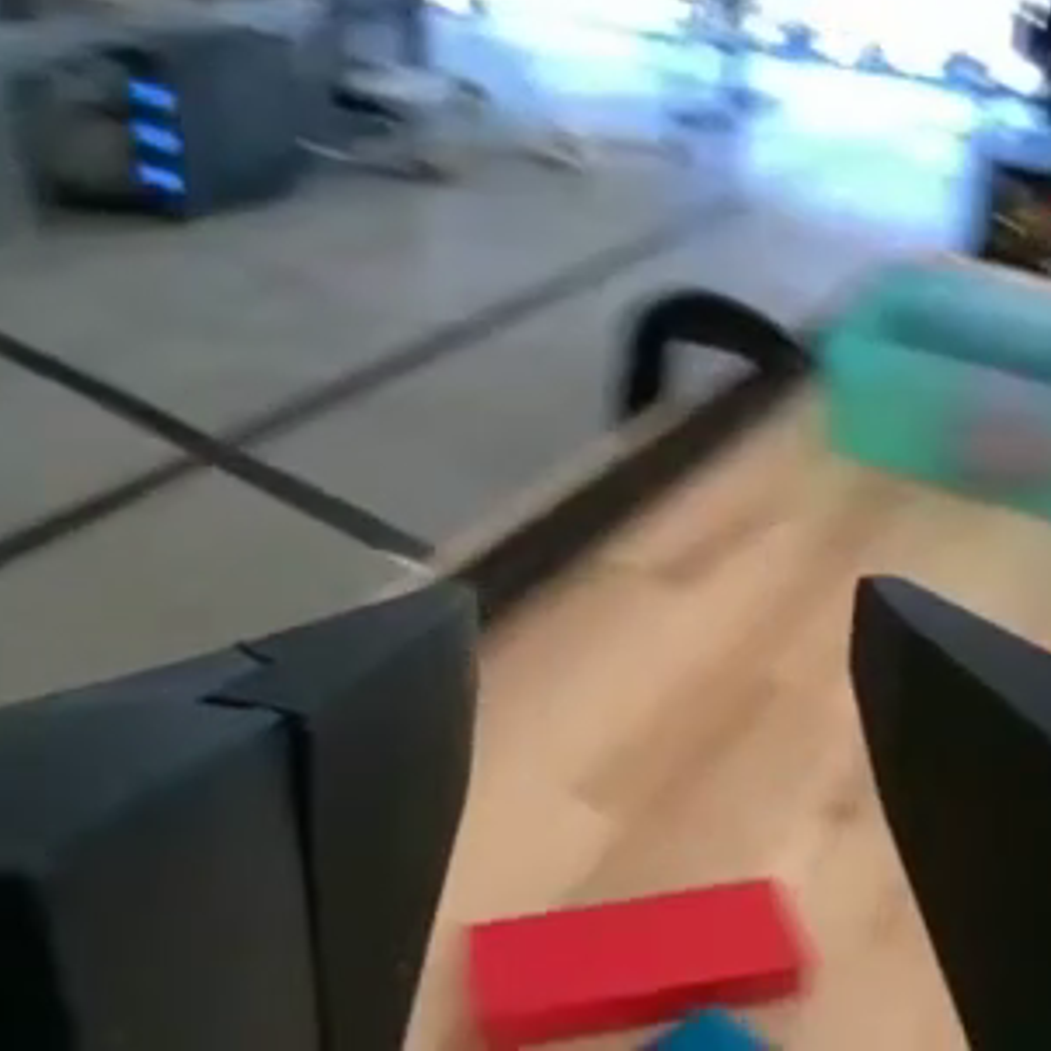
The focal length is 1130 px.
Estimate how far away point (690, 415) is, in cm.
57.2
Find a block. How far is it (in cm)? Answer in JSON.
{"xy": [610, 965], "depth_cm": 29.6}
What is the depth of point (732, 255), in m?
3.48
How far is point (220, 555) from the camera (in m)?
1.98
